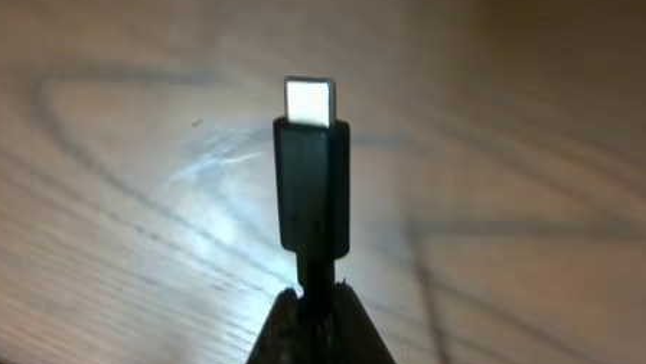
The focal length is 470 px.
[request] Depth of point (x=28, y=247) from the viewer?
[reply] About 9.3 inches from the camera.
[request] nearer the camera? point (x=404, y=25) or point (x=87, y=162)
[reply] point (x=404, y=25)
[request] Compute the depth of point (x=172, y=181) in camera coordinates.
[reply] Looks like 8.6 inches.
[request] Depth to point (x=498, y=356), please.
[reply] 8.8 inches from the camera.
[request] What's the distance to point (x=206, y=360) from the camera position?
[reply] Around 9.5 inches.
